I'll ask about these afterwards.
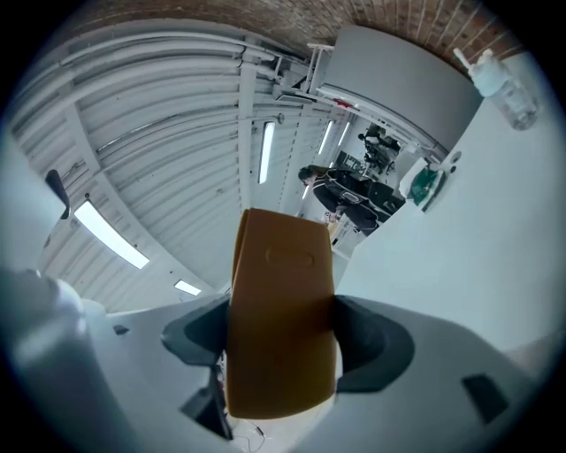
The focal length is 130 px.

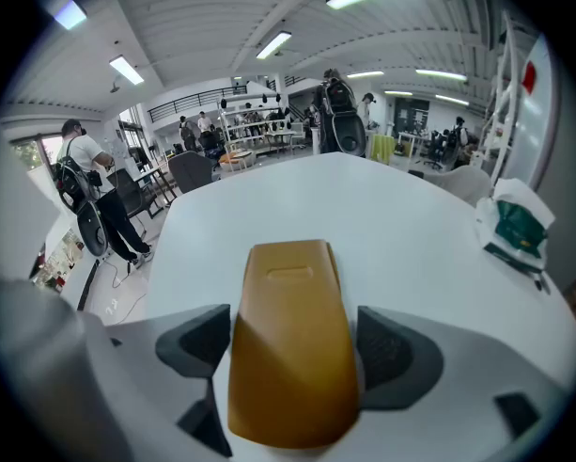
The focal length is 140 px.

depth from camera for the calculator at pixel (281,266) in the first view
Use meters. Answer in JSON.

{"value_m": 0.10}

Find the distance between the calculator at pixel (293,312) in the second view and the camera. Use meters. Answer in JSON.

{"value_m": 0.08}

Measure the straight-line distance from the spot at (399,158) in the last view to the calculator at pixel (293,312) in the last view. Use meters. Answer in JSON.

{"value_m": 4.95}

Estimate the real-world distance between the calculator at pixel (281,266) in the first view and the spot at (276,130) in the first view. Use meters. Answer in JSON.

{"value_m": 3.29}

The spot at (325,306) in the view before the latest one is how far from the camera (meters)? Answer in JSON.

{"value_m": 0.10}

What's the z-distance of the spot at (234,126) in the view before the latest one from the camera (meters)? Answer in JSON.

{"value_m": 1.73}

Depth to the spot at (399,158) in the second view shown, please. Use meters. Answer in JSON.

{"value_m": 3.18}

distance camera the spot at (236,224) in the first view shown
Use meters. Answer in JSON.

{"value_m": 3.57}

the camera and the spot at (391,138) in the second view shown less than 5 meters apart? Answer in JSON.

{"value": true}

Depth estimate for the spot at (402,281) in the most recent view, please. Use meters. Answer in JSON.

{"value_m": 0.11}

